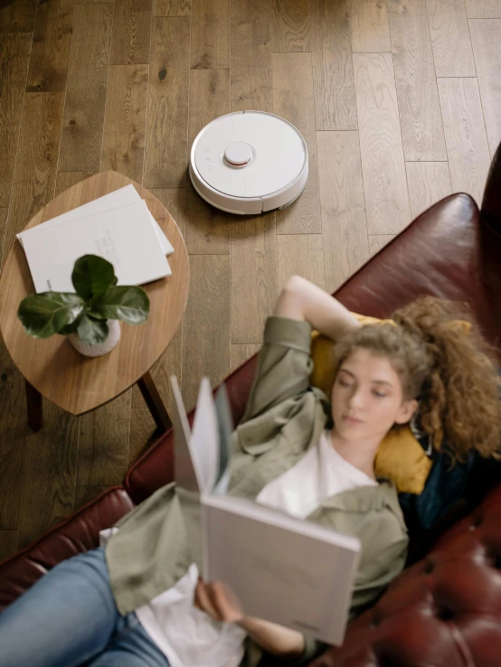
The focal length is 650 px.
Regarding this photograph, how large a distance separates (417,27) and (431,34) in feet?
0.21

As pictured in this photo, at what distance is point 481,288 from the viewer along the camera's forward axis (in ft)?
5.14

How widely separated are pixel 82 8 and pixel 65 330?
5.79 feet

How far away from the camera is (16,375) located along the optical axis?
1987 millimetres

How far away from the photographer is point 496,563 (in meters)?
1.03

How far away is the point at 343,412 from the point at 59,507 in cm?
98

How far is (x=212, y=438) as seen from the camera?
3.00 feet

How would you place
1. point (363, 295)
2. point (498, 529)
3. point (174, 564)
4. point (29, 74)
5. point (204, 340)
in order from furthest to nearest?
point (29, 74) → point (204, 340) → point (363, 295) → point (174, 564) → point (498, 529)

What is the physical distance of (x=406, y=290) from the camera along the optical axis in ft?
5.20

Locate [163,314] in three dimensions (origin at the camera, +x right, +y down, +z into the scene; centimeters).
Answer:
(-21, -5, 154)

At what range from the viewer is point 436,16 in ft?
8.26

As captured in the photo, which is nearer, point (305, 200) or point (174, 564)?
point (174, 564)

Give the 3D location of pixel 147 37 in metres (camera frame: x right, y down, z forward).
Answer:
(-0.39, -1.13, 2.49)

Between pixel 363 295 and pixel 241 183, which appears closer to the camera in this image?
pixel 363 295

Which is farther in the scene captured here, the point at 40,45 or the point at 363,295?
the point at 40,45

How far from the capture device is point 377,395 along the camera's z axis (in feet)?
4.10

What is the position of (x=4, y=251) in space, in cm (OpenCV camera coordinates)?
(-81, -27, 214)

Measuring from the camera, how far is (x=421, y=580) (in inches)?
42.1

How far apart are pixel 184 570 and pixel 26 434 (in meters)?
0.86

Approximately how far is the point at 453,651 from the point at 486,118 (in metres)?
1.97

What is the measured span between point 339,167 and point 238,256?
50 centimetres

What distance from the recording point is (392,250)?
1627mm

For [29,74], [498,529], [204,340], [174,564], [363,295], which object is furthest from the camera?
[29,74]
